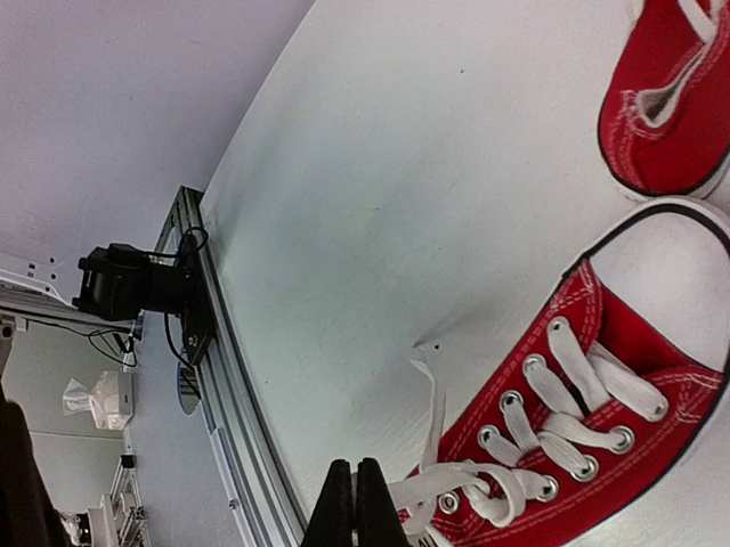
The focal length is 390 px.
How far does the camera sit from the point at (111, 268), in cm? 38.3 centimeters
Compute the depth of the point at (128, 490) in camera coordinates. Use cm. 65.9 centimeters
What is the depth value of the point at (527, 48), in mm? 206 millimeters
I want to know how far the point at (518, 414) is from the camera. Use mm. 128 millimeters
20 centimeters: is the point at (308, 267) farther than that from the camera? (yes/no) yes
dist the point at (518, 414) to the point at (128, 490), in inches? 34.2 inches
